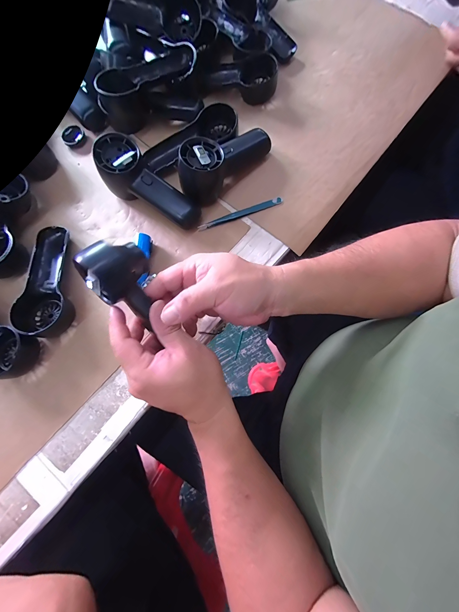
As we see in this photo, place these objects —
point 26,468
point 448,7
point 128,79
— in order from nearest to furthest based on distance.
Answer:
point 26,468 < point 128,79 < point 448,7

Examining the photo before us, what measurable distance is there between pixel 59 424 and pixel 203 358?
0.686ft

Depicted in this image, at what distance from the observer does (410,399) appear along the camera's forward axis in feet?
0.708

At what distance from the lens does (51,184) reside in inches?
14.49

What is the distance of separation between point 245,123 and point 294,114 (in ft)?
0.261

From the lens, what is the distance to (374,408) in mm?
239

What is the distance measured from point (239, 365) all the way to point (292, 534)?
0.785m

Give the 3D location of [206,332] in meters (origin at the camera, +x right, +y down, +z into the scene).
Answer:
(-0.030, 0.035, 0.318)

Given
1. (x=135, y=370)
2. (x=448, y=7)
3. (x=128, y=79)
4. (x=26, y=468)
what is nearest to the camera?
(x=135, y=370)

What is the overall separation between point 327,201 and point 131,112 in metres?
0.318

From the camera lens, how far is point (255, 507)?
230mm

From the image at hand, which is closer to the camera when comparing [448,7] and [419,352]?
[419,352]

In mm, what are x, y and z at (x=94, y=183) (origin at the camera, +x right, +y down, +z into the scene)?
(-206, -186, 365)

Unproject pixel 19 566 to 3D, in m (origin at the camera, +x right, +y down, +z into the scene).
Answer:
(-0.256, 0.317, 0.292)

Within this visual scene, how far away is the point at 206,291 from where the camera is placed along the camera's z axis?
0.705 ft

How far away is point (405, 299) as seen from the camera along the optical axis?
273mm

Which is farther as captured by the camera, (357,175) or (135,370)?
(357,175)

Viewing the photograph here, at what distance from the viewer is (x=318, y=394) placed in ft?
0.984

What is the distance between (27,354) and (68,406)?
0.082 m

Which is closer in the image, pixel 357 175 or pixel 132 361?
pixel 132 361

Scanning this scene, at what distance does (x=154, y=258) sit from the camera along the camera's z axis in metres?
0.338

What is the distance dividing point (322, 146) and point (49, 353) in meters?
0.490

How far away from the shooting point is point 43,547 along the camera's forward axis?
12.75 inches
